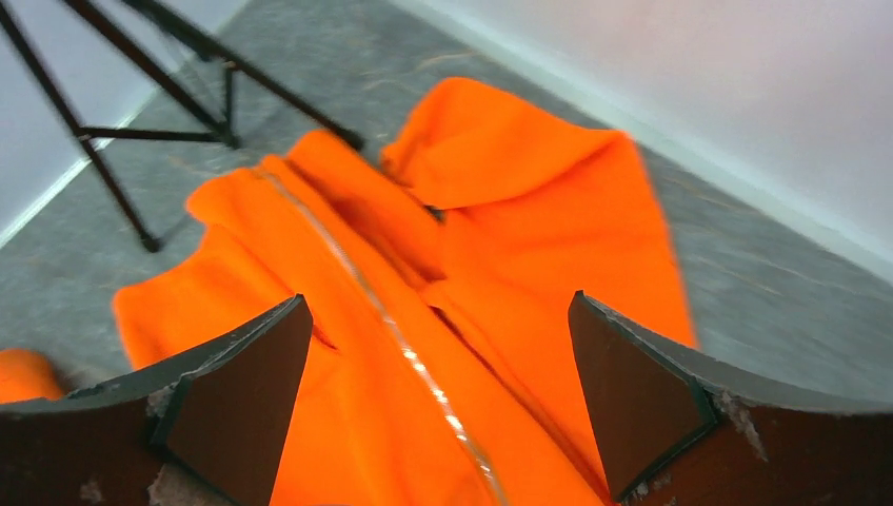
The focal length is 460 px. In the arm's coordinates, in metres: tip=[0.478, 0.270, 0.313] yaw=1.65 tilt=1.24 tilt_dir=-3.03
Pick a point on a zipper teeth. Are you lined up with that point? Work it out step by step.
Zipper teeth: pixel (411, 355)
Going straight down, the gripper lands at: (477, 377)
Offset right in the picture ≈ -0.058 m
Offset up in the picture ≈ 0.020 m
Picture right, in the arm's axes = (cos(yaw), sin(yaw)) = (cos(1.65), sin(1.65)) = (-0.079, 0.997)
Picture up, in the arm's axes = (-sin(yaw), cos(yaw)) = (-0.997, -0.079)
Move = offset right * picture right + offset up * picture up = -0.058 * (-0.079, 0.997) + 0.020 * (-0.997, -0.079) = (-0.015, -0.059) m
Target = tip + move = (0.478, 0.270) + (-0.015, -0.059) = (0.463, 0.211) m
Length of the move = sqrt((-0.015)^2 + (-0.059)^2) = 0.061 m
Lined up (within 0.02 m)? 0.061 >= 0.02, so no
